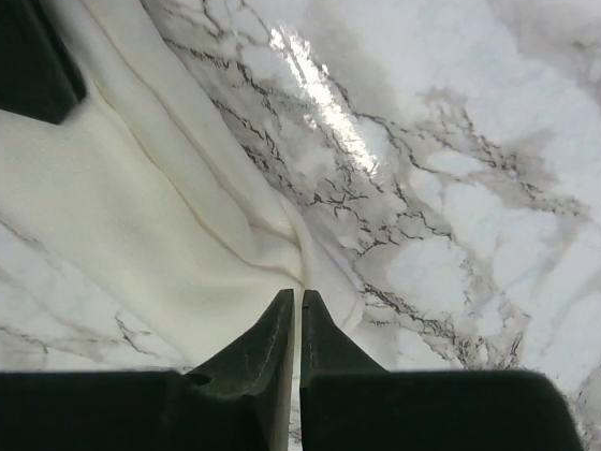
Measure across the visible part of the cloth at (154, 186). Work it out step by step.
Physical size ≈ 8.6 cm
Endpoints: (63, 255), (229, 131)
Size in the image = √((229 - 63)² + (255 - 131)²) = 207 px
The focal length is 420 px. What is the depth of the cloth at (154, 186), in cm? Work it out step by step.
Distance = focal length × physical size / size in the image = 420 × 8.6 / 207 = 17.4 cm
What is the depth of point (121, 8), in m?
0.136
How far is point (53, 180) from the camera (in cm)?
15.8
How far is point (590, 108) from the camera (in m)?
0.199
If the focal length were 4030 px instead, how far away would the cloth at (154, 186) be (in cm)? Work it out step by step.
Distance = focal length × physical size / size in the image = 4030 × 8.6 / 207 = 167.4 cm
